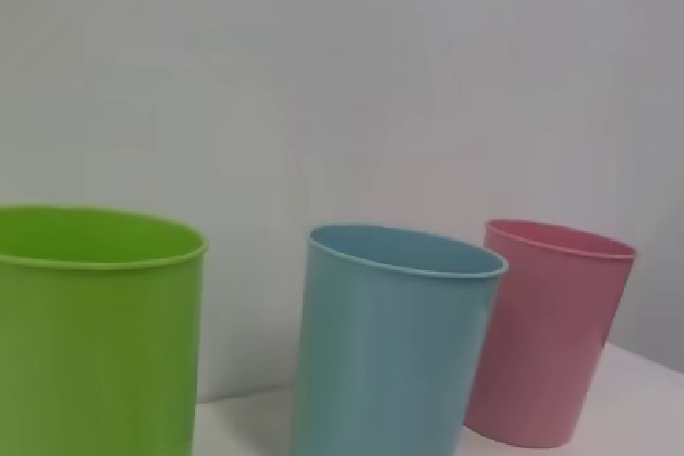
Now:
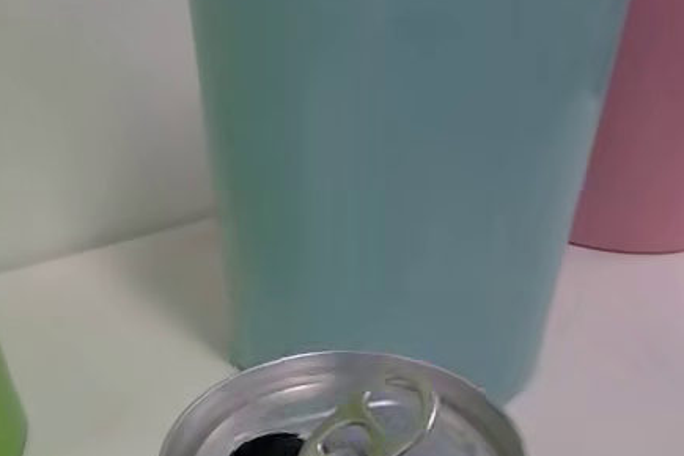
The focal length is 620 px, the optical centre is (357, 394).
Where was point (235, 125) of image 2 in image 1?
[324, 384]
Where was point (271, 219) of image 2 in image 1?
[332, 422]
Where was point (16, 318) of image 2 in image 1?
hidden
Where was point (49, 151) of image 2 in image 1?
[208, 350]
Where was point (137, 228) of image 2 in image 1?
[241, 392]
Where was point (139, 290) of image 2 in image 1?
[245, 431]
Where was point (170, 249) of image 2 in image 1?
[260, 408]
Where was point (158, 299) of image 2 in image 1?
[255, 438]
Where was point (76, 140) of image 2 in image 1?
[222, 346]
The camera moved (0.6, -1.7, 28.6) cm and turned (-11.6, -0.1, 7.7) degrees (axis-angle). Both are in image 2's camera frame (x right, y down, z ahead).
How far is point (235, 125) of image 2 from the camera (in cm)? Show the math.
Match in image 1: (324, 384)
Lens distortion: small
Corrected for the turn = (324, 384) rotated by (11.6, 0.1, -7.7) degrees = (315, 261)
Disparity in y = 261 - 125 = 136 px
Pixels from centre = 261 - 394 = -133 px
Depth = (focal length × move down - pixels from centre × move ahead) / disparity = (620 × (-1.7) - (-133) × 28.6) / 136 = (-1054 - (-3803.8)) / 136 = 2749.8 / 136 = 20.2 cm
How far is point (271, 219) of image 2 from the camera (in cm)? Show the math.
Match in image 1: (332, 422)
Lens distortion: small
Corrected for the turn = (332, 422) rotated by (11.6, 0.1, -7.7) degrees = (328, 299)
Disparity in y = 299 - 219 = 80 px
Pixels from centre = 299 - 394 = -95 px
Depth = (focal length × move down - pixels from centre × move ahead) / disparity = (620 × (-1.7) - (-95) × 28.6) / 80 = (-1054 - (-2717)) / 80 = 1663 / 80 = 20.8 cm
